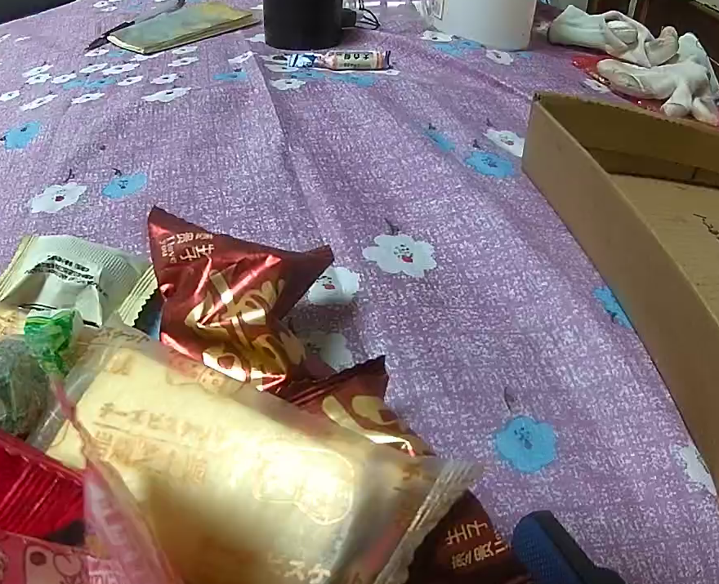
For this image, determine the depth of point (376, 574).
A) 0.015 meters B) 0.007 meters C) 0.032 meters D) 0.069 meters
D
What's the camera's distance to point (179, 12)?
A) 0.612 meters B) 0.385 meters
B
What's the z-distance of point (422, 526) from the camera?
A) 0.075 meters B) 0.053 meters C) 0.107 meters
A
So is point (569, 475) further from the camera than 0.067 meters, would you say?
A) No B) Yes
B
